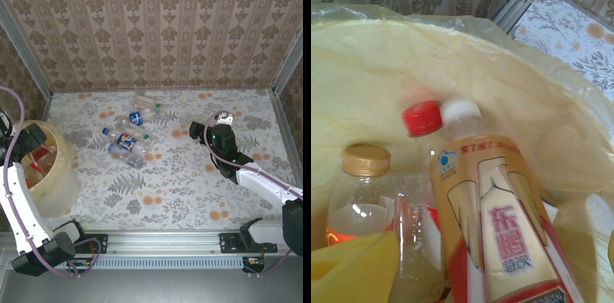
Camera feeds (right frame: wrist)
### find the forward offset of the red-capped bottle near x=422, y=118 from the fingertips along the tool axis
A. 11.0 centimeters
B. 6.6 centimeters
A

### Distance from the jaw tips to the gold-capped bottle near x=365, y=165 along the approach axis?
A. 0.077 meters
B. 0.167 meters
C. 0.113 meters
C

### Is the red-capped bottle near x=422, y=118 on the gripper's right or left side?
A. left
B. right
A

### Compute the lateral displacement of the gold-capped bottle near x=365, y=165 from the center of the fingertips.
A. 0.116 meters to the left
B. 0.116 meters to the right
A

